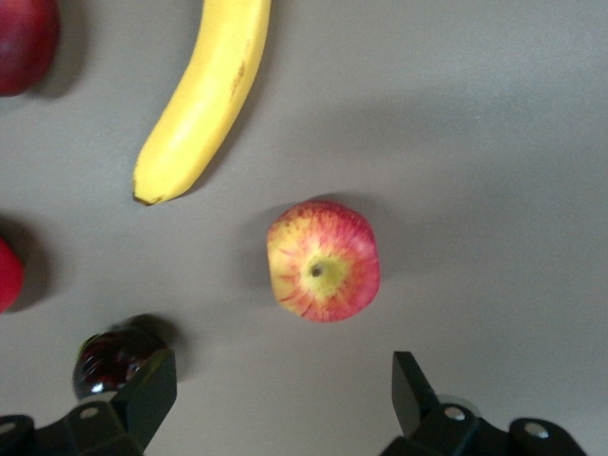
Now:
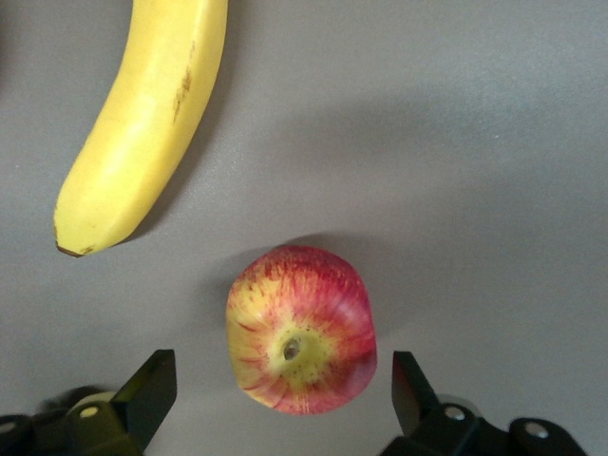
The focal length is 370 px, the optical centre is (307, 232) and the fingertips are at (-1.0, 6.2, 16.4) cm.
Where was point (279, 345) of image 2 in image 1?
[308, 266]
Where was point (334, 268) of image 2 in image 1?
[350, 212]
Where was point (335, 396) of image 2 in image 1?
[348, 306]
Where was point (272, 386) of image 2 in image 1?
[302, 297]
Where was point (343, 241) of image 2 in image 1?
[354, 200]
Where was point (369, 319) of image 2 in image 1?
[374, 249]
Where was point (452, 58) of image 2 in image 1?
[444, 54]
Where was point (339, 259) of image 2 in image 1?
[352, 209]
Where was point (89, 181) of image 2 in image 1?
[164, 145]
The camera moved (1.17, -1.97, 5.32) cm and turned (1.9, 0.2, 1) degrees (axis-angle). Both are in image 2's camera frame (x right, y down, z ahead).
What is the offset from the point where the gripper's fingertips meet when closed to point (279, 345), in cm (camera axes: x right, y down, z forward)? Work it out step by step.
Match in image 1: (308, 266)
Lens distortion: small
Corrected for the turn = (308, 266) rotated by (-1.9, -0.2, -1) degrees = (307, 278)
Disparity in y = 278 - 345 = -67 px
Pixels from centre = 278 - 232 = 46 px
Depth = (focal length × move down - pixels from centre × move ahead) / disparity = (370 × (-1.97) - 46 × 5.32) / (-67) = (-728.9 - 244.72) / (-67) = -973.62 / (-67) = 14.5 cm
Right of the camera = (x - centre x) × depth / focal length = (279 - 307) × 14.5 / 370 = -1.1 cm
Down from the camera = (y - centre y) × depth / focal length = (345 - 232) × 14.5 / 370 = 4.4 cm
From the fingertips = (right, down, depth) - fingertips = (-1.1, 4.4, 14.5) - (-1.0, 6.2, 16.4) = (-0.1, -1.8, -1.9) cm
Is that point where the fingertips would close? no
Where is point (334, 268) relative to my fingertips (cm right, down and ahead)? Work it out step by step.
Match in image 1: (350, 212)
Lens distortion: small
Corrected for the turn = (350, 212) rotated by (-1.9, -0.2, -1) degrees = (348, 224)
Disparity in y = 224 - 268 = -44 px
Pixels from centre = 224 - 232 = -8 px
Depth = (focal length × move down - pixels from centre × move ahead) / disparity = (370 × (-1.97) - (-8) × 5.32) / (-44) = (-728.9 - (-42.56)) / (-44) = -686.34 / (-44) = 15.6 cm
Right of the camera = (x - centre x) × depth / focal length = (334 - 307) × 15.6 / 370 = 1.1 cm
Down from the camera = (y - centre y) × depth / focal length = (268 - 232) × 15.6 / 370 = 1.5 cm
From the fingertips = (right, down, depth) - fingertips = (1.1, 1.5, 15.6) - (-1.0, 6.2, 16.4) = (2.1, -4.7, -0.8) cm
Is that point where the fingertips would close? no
